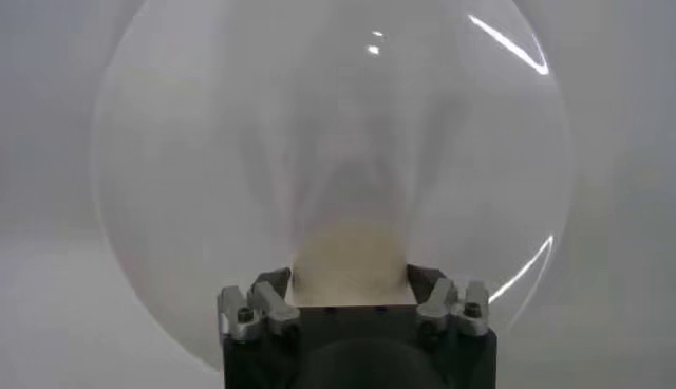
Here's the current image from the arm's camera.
**Question:** What's the range from the camera to pixel (51, 115)?
[1] 23 cm
[2] 50 cm
[3] 5 cm
[4] 11 cm
**Answer:** [1] 23 cm

**Question:** Range to pixel (595, 348)?
[1] 6 cm
[2] 12 cm
[3] 26 cm
**Answer:** [3] 26 cm

**Question:** Range to pixel (42, 262)?
[1] 12 cm
[2] 23 cm
[3] 3 cm
[4] 6 cm
**Answer:** [2] 23 cm

**Question:** Pixel (17, 207) — depth?
[1] 23 cm
[2] 34 cm
**Answer:** [1] 23 cm

**Question:** Tell me the distance from the viewpoint to pixel (163, 367).
[1] 16 cm
[2] 24 cm
**Answer:** [2] 24 cm

**Question:** how far between pixel (163, 367) and pixel (17, 207)
[1] 15 cm
[2] 21 cm
[3] 29 cm
**Answer:** [1] 15 cm

**Question:** Tell me the distance from the viewpoint to pixel (237, 21).
[1] 23 cm
[2] 45 cm
**Answer:** [1] 23 cm

